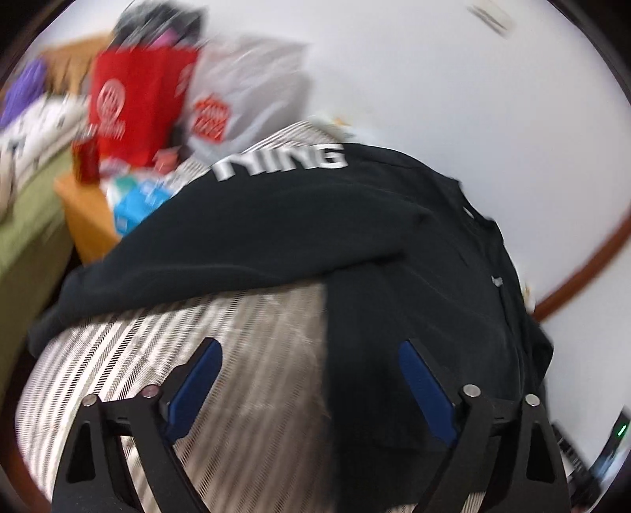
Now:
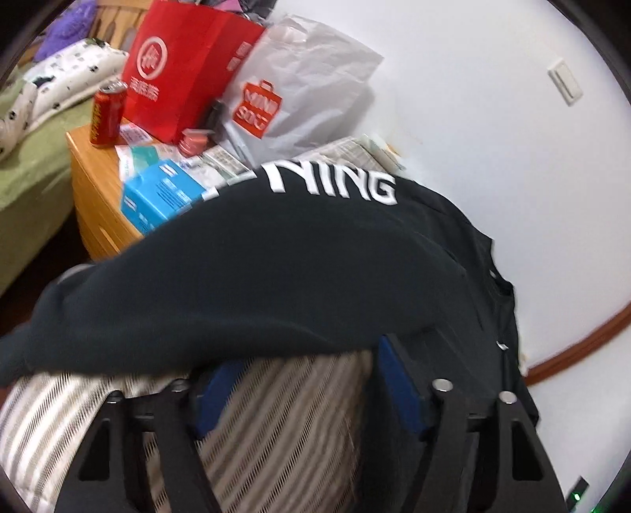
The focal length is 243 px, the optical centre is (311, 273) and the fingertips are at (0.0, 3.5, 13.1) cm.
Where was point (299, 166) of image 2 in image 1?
[246, 156]
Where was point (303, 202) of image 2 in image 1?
[252, 182]
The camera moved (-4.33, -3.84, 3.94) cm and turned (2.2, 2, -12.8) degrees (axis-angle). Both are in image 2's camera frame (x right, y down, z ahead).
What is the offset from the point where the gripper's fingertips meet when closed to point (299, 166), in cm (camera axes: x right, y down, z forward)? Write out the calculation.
Match in image 1: (246, 156)
Lens distortion: too large to triangulate
Estimated depth ≈ 20.6 cm
Right of the camera ≈ -1.1 cm
Down from the camera ≈ -9.8 cm
Offset = (right, down, depth) - fingertips = (-1.1, -9.8, 20.6) - (0.0, 3.5, 13.1) = (-1.1, -13.3, 7.5) cm
Is that point where the fingertips would close? no
